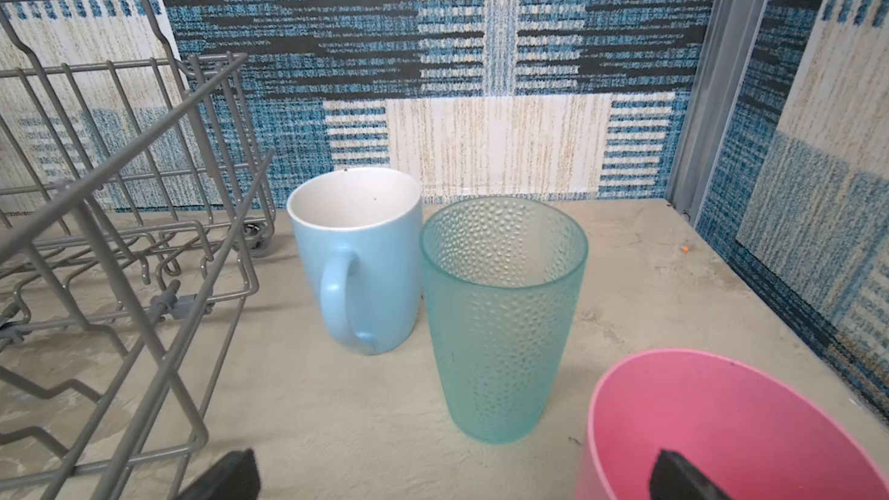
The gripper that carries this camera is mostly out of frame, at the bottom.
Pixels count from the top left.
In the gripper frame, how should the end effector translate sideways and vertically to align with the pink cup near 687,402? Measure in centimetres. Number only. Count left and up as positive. (-9.2, -3.3)
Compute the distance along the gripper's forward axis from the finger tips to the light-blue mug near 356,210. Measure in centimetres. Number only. 21.8
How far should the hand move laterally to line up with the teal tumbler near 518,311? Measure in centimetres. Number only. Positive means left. -2.8
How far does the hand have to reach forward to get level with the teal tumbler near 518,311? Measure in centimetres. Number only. 7.7
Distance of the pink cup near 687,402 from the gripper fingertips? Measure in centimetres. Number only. 11.1
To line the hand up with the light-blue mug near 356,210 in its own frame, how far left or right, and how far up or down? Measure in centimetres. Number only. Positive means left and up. (6.7, -2.5)
